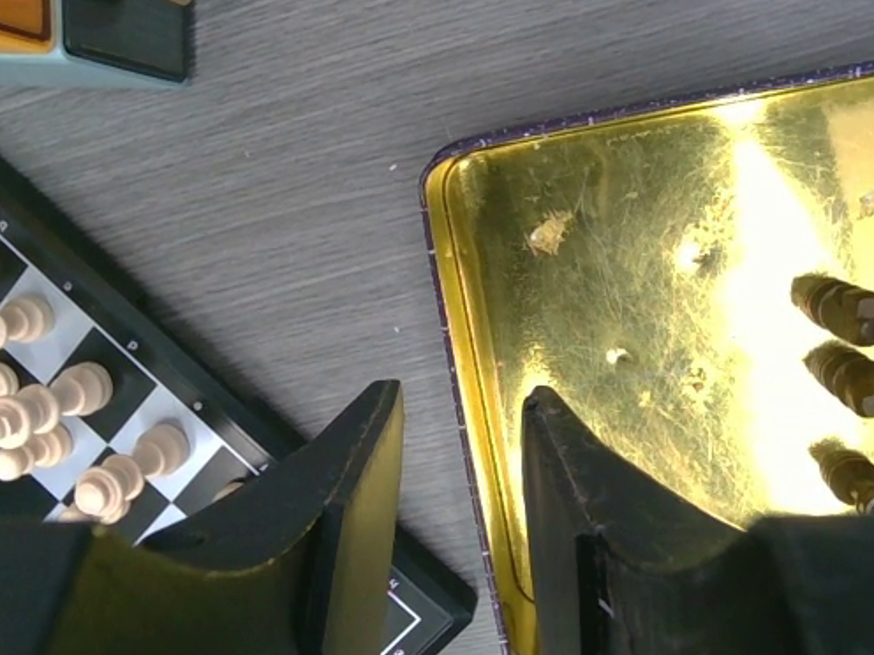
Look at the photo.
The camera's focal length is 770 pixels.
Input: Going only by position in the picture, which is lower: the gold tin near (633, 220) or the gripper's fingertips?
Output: The gripper's fingertips.
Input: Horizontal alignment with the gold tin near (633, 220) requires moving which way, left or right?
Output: right
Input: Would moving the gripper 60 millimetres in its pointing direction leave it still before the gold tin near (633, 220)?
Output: Yes.
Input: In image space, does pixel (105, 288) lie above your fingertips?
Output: Yes.
